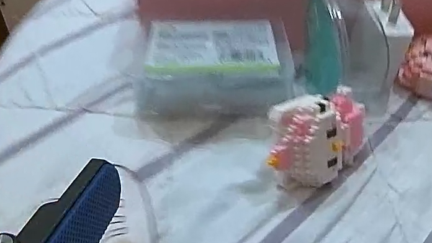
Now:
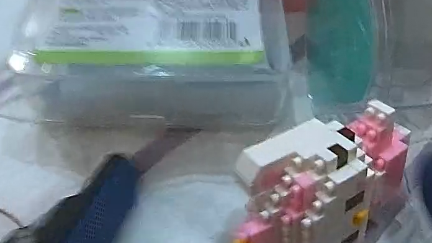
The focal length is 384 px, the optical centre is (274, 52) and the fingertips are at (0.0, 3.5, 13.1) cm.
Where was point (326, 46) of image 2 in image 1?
[314, 69]
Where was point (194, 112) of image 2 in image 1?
[239, 103]
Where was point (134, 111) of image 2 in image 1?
[204, 103]
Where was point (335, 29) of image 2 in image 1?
[319, 55]
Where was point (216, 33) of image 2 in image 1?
[252, 56]
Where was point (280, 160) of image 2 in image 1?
[291, 109]
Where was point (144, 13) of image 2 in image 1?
[209, 47]
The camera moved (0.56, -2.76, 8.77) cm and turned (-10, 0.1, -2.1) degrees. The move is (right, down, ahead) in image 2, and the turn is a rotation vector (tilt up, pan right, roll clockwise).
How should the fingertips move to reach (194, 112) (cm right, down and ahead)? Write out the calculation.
In image 1: (239, 103)
Lens distortion: small
With the camera's turn undone = (239, 103) rotated by (10, -0.1, 2.1) degrees = (238, 34)
Parallax in y = 34 − 112 = -78 px
Pixels from centre = 34 − 52 = -18 px
Depth = (focal length × move down − pixels from centre × move ahead) ÷ parallax = (384 × (-2.76) − (-18) × 8.77) ÷ (-78) = (-1059.84 − (-157.86)) ÷ (-78) = -901.98 ÷ (-78) = 11.6 cm
Right of the camera = (x − centre x) × depth ÷ focal length = (194 − 274) × 11.6 ÷ 384 = -2.4 cm
Down from the camera = (y − centre y) × depth ÷ focal length = (112 − 52) × 11.6 ÷ 384 = 1.8 cm
From the fingertips = (right, down, depth) − fingertips = (-2.4, 1.8, 11.6) − (0.0, 3.5, 13.1) = (-2.4, -1.7, -1.5) cm
Between the fingers? no
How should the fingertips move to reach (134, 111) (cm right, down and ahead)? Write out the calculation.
In image 1: (204, 103)
Lens distortion: small
With the camera's turn undone = (204, 103) rotated by (10, -0.1, 2.1) degrees = (203, 33)
Parallax in y = 33 − 111 = -78 px
Pixels from centre = 33 − 52 = -19 px
Depth = (focal length × move down − pixels from centre × move ahead) ÷ parallax = (384 × (-2.76) − (-19) × 8.77) ÷ (-78) = (-1059.84 − (-166.63)) ÷ (-78) = -893.21 ÷ (-78) = 11.5 cm
Right of the camera ≈ -4.4 cm
Down from the camera ≈ 1.9 cm
From the fingertips = (right, down, depth) − fingertips = (-4.4, 1.9, 11.5) − (0.0, 3.5, 13.1) = (-4.4, -1.6, -1.6) cm
Between the fingers? no
